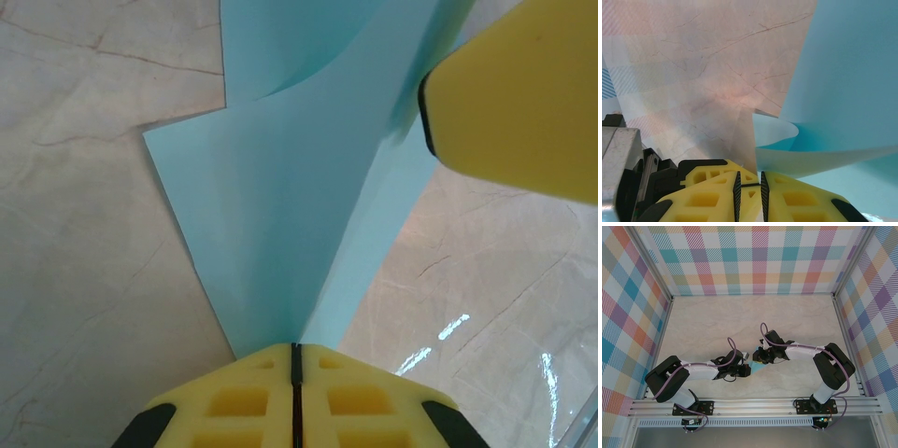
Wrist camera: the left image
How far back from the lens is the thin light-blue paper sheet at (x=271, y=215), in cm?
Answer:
9.3 cm.
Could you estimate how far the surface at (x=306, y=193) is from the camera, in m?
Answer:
0.098 m.
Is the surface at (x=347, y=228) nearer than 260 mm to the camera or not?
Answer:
Yes.
